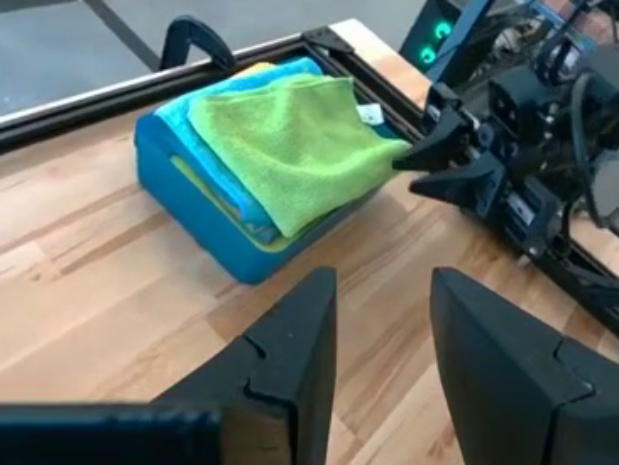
> How far do I need to slide sideways to line up with the light blue towel at column 227, row 186?
A. 11.2 centimetres to the right B. 11.2 centimetres to the left
B. 11.2 centimetres to the left
> Along the gripper's axis, how far is the light blue towel at column 227, row 186 ahead of the jaws?
A. 7.7 centimetres B. 3.6 centimetres C. 16.7 centimetres D. 35.8 centimetres
D. 35.8 centimetres
